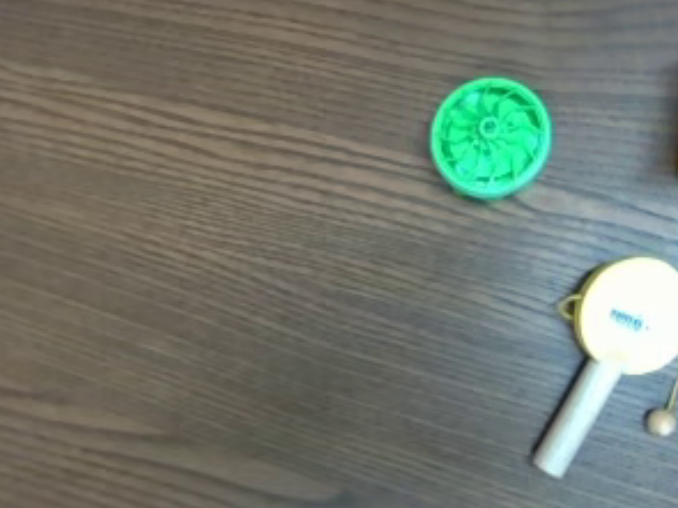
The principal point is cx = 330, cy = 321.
Query: From the gripper camera's point of view, where exactly is the green disc? Please answer with x, y, z in centimetres using the axes x right, y down, z forward.
Result: [6.9, -8.0, 32.3]
Query: in camera coordinates (x right, y down, z forward), what is the position of the cream paddle toy? use centimetres.
Result: [12.3, 0.9, 31.6]
